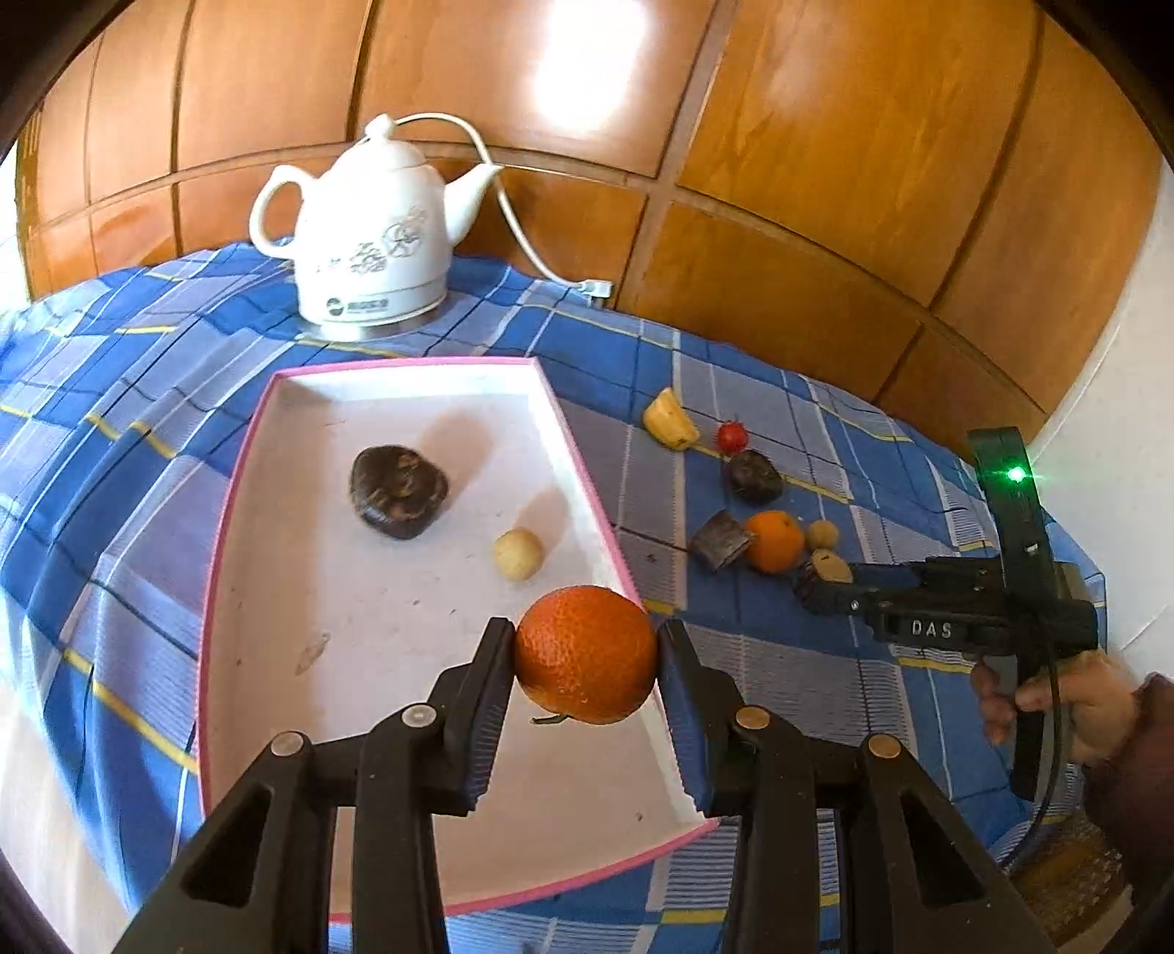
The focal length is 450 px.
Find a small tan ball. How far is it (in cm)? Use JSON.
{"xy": [518, 555], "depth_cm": 20.5}
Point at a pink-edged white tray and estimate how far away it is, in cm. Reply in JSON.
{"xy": [294, 646], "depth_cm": 16.4}
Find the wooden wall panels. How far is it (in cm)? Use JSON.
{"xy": [808, 183], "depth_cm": 35.0}
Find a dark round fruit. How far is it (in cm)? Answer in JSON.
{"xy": [398, 490], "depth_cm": 20.4}
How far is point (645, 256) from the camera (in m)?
0.459
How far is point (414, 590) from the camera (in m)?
0.200
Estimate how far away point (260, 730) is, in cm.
13.5
